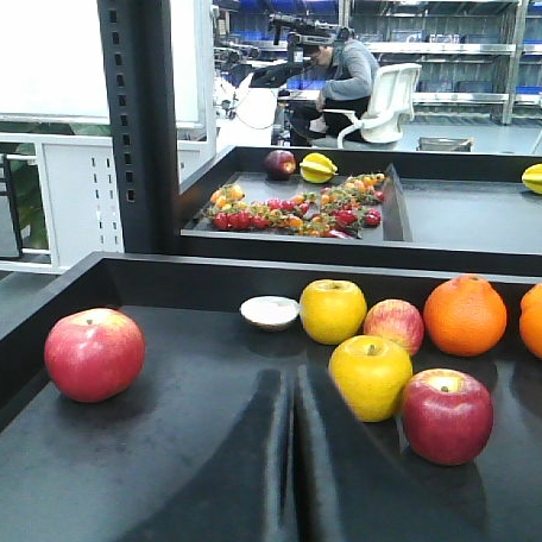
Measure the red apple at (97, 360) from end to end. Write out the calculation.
Actual size ≈ 9.1 cm
Endpoints: (81, 311), (109, 396)
Apparent size = √((109 - 81)² + (396 - 311)²) = 89 px
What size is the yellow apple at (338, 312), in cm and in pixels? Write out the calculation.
Actual size ≈ 8.0 cm
Endpoints: (300, 312), (366, 312)
Apparent size = 366 - 300 = 66 px
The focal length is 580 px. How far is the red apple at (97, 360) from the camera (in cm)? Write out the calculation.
Distance from the camera = focal length × actual size / apparent size = 580 × 9.1 / 89 = 59.3 cm
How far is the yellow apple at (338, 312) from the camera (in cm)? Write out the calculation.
Distance from the camera = focal length × actual size / apparent size = 580 × 8.0 / 66 = 70.3 cm
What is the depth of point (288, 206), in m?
1.192
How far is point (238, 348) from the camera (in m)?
0.711
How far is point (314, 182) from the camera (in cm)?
146.3
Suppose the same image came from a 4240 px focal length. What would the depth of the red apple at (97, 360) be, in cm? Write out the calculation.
Distance from the camera = focal length × actual size / apparent size = 4240 × 9.1 / 89 = 433.5 cm
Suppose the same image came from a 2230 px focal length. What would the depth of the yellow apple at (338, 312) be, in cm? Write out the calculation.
Distance from the camera = focal length × actual size / apparent size = 2230 × 8.0 / 66 = 270.3 cm
